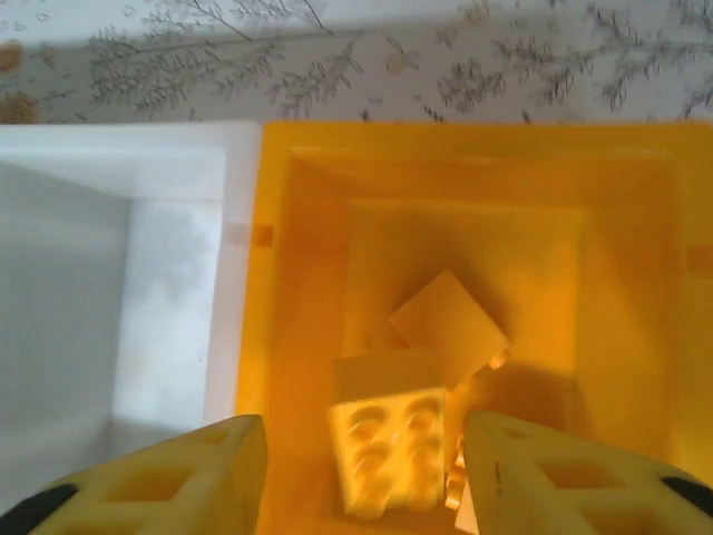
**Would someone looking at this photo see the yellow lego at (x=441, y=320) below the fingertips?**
No.

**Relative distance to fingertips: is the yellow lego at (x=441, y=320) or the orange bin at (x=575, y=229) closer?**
Should be the yellow lego.

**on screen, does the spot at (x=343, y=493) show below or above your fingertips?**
The spot at (x=343, y=493) appears below the fingertips in the camera image.

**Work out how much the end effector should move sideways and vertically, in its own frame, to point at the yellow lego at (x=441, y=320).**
Shift 32 mm to the right and 21 mm down.

